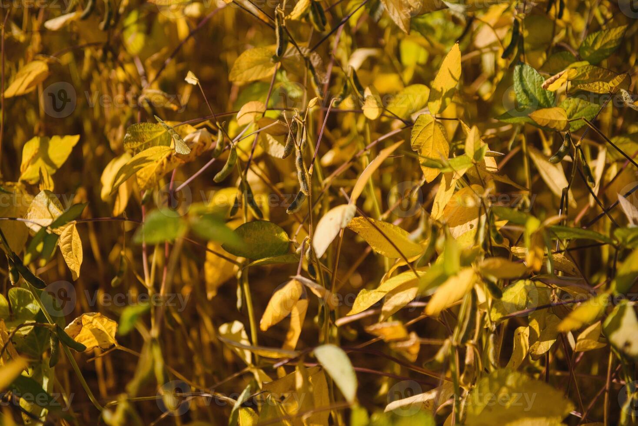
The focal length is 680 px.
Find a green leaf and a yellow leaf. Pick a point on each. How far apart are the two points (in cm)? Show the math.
Green leaf: pixel (259, 240), depth ≈ 62.6 cm
Yellow leaf: pixel (381, 291), depth ≈ 60.7 cm
Difference across the image ≈ 12.0 cm
Depth difference = 62.6 - 60.7 = 1.9 cm
Straight-line distance = sqrt(difference across the image^2 + depth difference^2) = sqrt(12.0^2 + 1.9^2) = 12.1 cm
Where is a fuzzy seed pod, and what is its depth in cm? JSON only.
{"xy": [302, 173], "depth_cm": 58.6}
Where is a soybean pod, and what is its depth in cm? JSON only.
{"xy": [280, 35], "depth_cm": 64.7}
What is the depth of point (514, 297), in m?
0.586
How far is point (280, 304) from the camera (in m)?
0.620
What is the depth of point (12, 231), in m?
0.696
